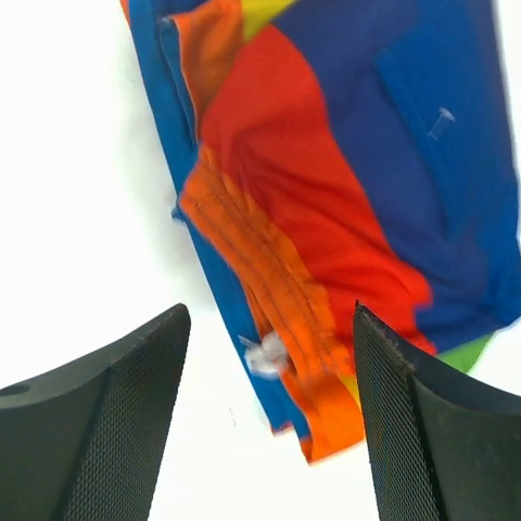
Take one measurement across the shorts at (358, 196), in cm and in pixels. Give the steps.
Real span ≈ 23.6 cm
Endpoints: (191, 237), (514, 159)
Span in pixels = √((514 - 191)² + (237 - 159)²) = 332 px
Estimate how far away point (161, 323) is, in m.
0.12
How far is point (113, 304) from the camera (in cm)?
27.5
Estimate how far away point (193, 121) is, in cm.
25.6
